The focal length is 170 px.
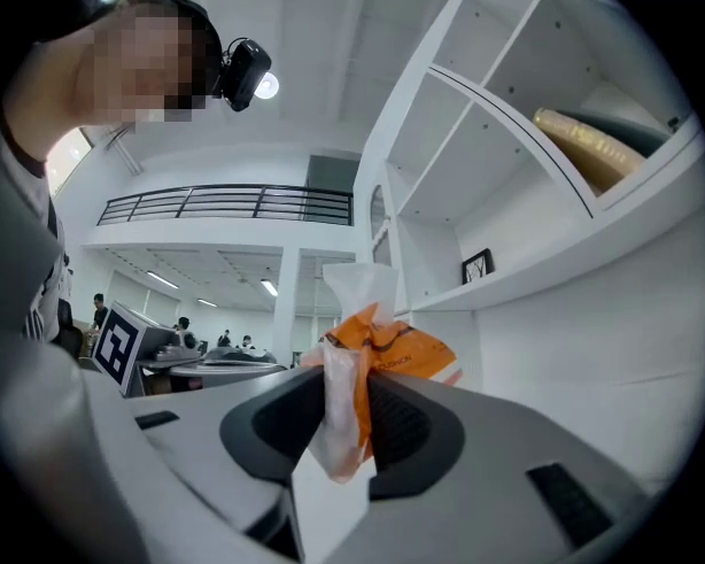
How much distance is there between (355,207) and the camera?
97.85 inches

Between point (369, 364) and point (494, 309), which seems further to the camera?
point (494, 309)

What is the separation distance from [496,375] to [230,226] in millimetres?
2851

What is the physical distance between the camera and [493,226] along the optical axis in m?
0.420

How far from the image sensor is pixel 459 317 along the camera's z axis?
1.545 feet

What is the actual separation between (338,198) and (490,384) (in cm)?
298.7

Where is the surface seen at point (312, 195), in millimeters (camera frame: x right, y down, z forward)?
(-657, -1437, 2648)

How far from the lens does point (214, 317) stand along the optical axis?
4693 mm

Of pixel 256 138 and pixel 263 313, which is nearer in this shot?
pixel 256 138

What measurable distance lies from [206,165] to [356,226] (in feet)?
11.375

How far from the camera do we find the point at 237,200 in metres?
2.319

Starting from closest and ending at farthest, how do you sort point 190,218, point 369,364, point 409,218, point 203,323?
point 369,364 → point 409,218 → point 190,218 → point 203,323

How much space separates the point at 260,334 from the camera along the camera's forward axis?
4.932m

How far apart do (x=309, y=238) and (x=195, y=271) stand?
9.779ft

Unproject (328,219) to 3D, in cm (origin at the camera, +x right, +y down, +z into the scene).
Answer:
(-37.2, -98.5, 262.5)

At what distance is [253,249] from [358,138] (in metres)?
3.077

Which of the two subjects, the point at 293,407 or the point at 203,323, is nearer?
the point at 293,407

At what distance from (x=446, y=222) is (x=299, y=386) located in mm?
660

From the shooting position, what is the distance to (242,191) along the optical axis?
7.834ft

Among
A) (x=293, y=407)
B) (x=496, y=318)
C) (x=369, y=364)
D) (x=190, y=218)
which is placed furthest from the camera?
(x=190, y=218)

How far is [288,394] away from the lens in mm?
70

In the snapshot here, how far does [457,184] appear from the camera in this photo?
40.2 cm

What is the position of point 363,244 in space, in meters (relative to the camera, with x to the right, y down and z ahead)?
(0.125, -0.433, 1.938)
